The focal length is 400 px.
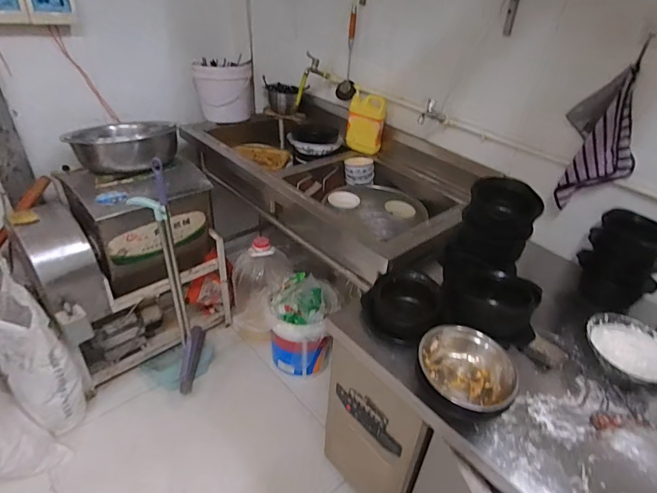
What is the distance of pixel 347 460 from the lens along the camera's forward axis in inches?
49.35

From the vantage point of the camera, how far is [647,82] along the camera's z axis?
3.010 feet

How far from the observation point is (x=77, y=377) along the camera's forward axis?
1.484 meters

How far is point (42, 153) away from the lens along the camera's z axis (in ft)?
5.258

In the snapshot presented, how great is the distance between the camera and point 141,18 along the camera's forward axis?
1637 mm

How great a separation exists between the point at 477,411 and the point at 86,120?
172.1 cm

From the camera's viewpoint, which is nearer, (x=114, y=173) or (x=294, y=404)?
(x=114, y=173)

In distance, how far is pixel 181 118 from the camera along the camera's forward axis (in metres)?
1.858

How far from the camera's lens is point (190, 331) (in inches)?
63.59

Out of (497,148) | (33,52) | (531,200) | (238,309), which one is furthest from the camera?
(238,309)

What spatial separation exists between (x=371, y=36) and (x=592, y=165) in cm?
94.3

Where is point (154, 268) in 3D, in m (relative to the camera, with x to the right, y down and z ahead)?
(-0.645, 0.084, 1.600)

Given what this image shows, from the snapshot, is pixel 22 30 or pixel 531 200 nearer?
pixel 531 200

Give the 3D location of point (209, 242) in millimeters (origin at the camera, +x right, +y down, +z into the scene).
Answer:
(-487, -19, 1759)

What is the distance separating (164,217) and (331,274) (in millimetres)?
876

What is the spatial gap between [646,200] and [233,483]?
5.068 feet

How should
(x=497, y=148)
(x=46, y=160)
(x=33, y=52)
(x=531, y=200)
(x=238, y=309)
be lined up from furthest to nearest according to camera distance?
(x=238, y=309) → (x=46, y=160) → (x=33, y=52) → (x=497, y=148) → (x=531, y=200)

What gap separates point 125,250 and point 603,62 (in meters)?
1.576

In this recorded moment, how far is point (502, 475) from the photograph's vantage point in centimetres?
70.2

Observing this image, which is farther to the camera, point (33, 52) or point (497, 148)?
point (33, 52)

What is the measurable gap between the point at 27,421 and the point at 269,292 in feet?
2.842

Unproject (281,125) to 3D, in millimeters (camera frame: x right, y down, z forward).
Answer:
(-212, -573, 1950)

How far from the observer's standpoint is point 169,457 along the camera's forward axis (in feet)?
4.801
